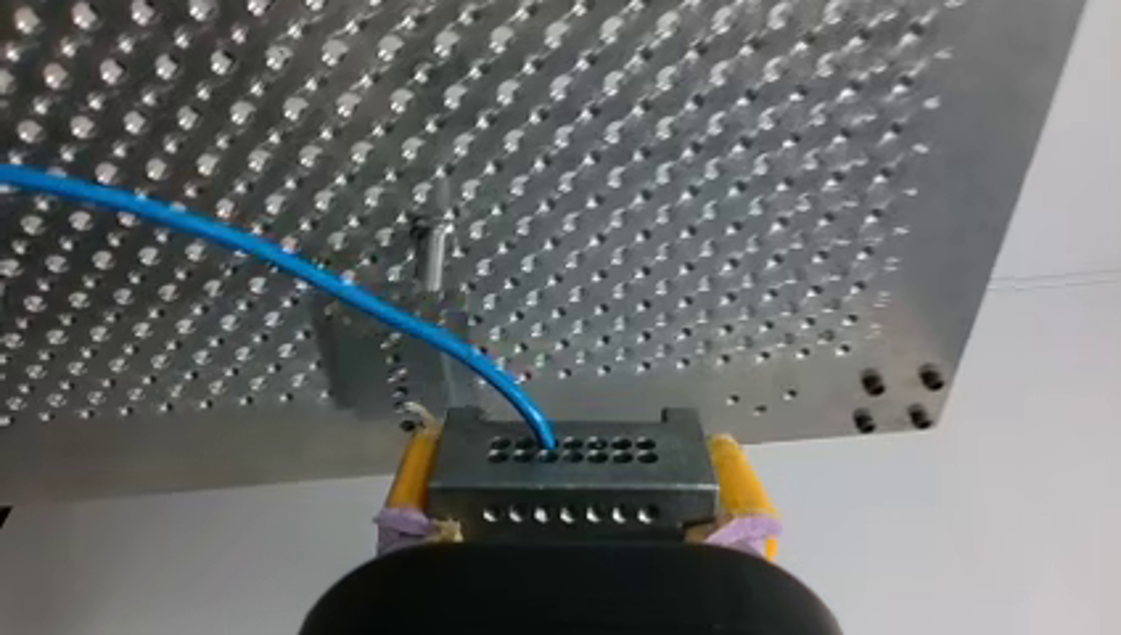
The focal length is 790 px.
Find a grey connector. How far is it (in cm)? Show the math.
Position in the image: (575, 493)
Endpoints: (429, 474), (715, 474)
Span in pixels = 715 - 429 = 286 px
Real span ~ 4.2 cm
Distance from the camera = focal length * real span / span in pixels = 790 * 4.2 / 286 = 11.6 cm
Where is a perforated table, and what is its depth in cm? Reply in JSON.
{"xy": [741, 199], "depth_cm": 32.8}
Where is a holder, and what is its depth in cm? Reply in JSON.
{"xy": [358, 358], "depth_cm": 37.7}
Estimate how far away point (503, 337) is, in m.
0.373
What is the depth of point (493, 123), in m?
0.302
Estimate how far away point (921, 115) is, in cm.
30.7
